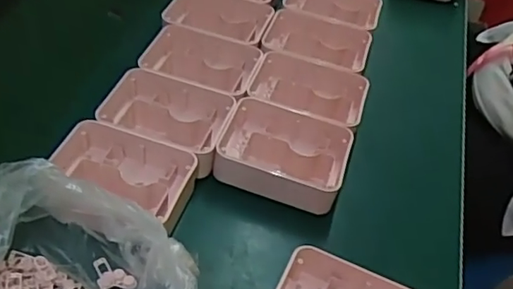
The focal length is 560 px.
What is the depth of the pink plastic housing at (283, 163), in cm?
58.1
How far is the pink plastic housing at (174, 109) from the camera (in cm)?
60.0
